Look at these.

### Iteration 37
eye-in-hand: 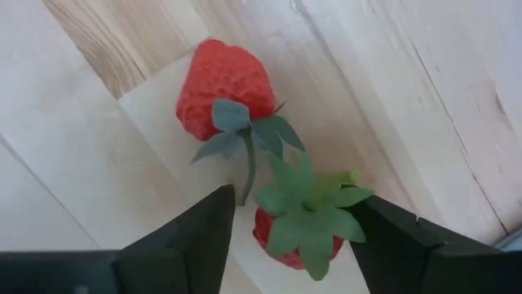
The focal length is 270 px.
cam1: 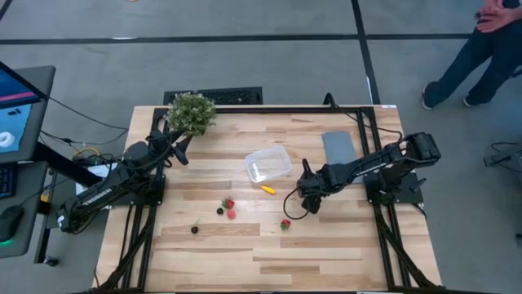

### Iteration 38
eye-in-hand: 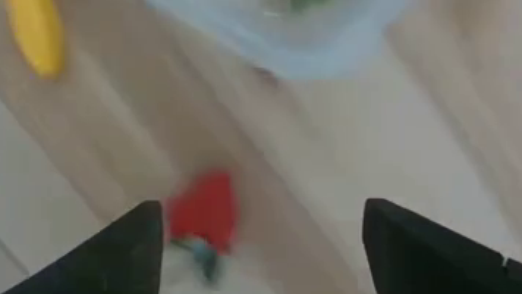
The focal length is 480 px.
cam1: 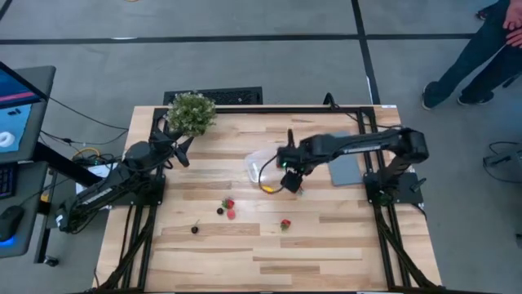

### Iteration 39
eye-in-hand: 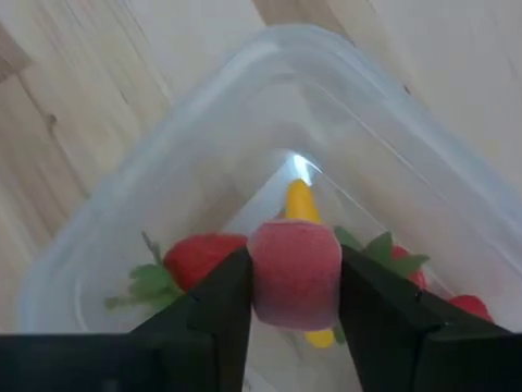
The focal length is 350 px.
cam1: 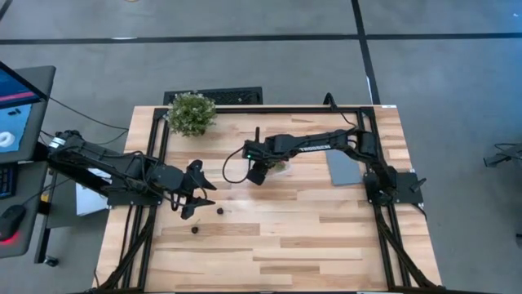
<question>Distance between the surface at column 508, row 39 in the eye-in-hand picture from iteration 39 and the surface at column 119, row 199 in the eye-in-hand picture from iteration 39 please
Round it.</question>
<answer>7 inches</answer>
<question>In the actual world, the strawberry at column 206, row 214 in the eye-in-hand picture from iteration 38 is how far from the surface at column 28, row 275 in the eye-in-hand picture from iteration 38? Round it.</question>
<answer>4 inches</answer>
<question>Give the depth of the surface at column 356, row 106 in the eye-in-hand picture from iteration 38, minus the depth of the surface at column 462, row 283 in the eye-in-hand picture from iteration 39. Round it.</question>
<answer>3 inches</answer>
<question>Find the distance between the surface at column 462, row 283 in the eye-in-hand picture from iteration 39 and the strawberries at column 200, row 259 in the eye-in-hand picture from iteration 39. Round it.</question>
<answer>4 inches</answer>
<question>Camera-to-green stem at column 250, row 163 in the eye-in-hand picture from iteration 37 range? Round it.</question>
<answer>4 inches</answer>
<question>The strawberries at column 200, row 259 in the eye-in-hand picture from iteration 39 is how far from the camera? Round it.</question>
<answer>5 inches</answer>
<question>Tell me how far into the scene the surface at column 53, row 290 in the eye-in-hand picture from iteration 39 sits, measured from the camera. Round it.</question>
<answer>6 inches</answer>
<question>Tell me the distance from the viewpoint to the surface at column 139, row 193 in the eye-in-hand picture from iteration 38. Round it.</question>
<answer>9 inches</answer>
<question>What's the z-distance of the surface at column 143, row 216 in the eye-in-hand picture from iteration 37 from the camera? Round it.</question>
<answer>4 inches</answer>
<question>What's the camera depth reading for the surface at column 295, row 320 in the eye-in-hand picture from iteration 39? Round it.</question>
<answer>4 inches</answer>
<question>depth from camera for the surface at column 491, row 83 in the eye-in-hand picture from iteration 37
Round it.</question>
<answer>4 inches</answer>
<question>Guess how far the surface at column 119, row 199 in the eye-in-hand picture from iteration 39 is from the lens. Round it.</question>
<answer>6 inches</answer>
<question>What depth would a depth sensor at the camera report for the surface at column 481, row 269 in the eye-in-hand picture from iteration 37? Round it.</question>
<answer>2 inches</answer>
